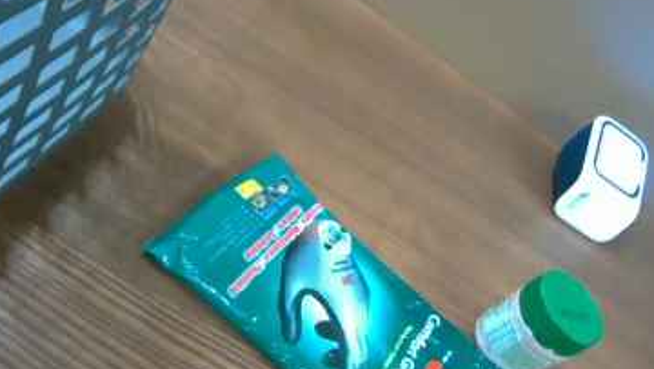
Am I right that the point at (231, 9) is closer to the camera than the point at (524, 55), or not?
Yes

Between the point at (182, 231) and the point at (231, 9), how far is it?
roughly 0.290 m

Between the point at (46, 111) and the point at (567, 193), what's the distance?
About 0.539 m apart.

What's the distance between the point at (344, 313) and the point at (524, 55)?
Approximately 0.464 m.

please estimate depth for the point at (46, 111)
0.334 m or so.

